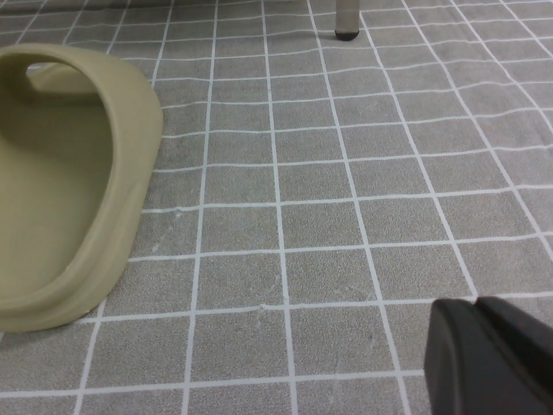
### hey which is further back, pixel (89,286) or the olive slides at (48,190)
The olive slides at (48,190) is more distant.

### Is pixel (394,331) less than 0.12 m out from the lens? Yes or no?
no

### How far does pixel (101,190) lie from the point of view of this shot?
Depth: 32.5 cm.

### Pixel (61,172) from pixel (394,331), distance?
I'd say 23.1 cm.

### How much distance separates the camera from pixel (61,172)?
Depth: 34.0 cm.

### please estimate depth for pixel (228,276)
Depth: 28.4 cm.

